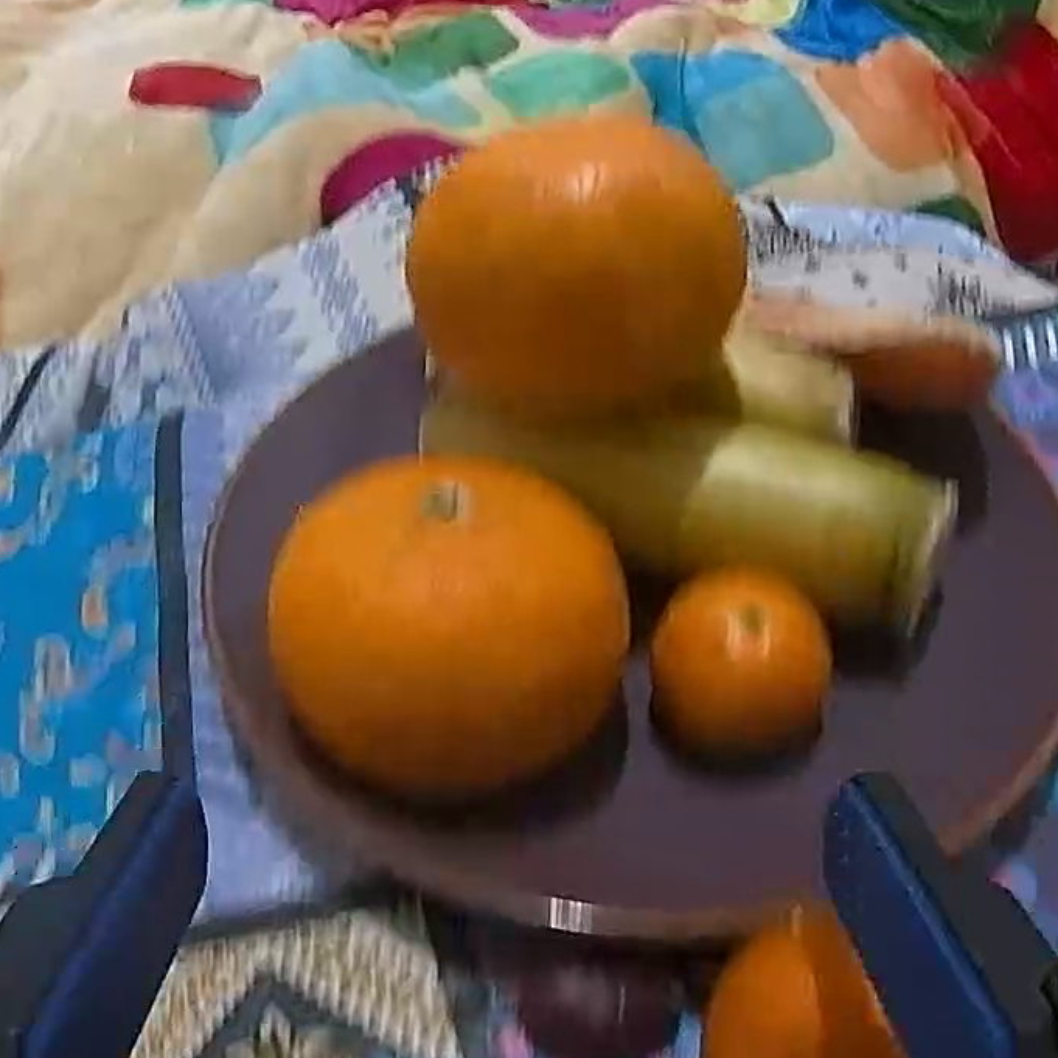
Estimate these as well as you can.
(1) In the real world, how wide is the small tangerine at [741, 657]?
Solution: 0.033 meters
(2) Which of these is closer to the viewer: the dark red fruit or the dark brown plate?
Solution: The dark red fruit
(3) Tell me how far it is between the small tangerine at [741, 657] and the loose tangerine at [802, 1032].
Solution: 0.066 meters
(4) If I'm looking through this camera, how far away is the loose tangerine at [802, 1032]?
Solution: 0.115 meters
